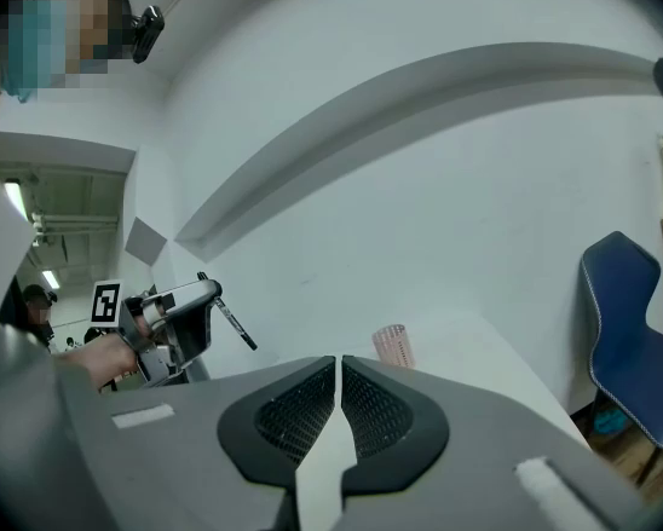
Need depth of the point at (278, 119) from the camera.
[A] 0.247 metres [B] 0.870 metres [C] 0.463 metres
C

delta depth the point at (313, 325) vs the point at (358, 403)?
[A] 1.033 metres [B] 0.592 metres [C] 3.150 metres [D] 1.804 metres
B

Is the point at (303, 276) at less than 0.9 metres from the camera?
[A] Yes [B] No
A

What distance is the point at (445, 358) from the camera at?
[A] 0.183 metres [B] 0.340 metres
B

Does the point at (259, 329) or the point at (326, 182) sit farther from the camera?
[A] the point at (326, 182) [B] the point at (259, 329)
B

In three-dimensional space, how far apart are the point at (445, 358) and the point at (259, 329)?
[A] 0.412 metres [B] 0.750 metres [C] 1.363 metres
B

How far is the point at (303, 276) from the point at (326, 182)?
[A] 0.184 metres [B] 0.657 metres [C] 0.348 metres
C

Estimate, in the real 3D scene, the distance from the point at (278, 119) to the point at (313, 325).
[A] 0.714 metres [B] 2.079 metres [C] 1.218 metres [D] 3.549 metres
A

